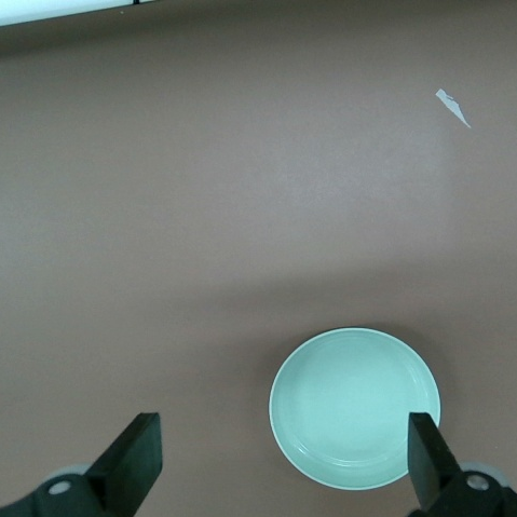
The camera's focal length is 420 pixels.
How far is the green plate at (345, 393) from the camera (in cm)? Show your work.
Physical span ~ 19.1 cm
Opposite edges: (308, 476), (395, 339)
Apparent span = sqrt((395 - 308)**2 + (476 - 339)**2) = 162 px
Depth = focal length * physical span / apparent span = 420 * 19.1 / 162 = 49.5 cm
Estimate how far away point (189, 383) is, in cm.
50.9
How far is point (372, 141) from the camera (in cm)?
46.7
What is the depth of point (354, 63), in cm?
45.7
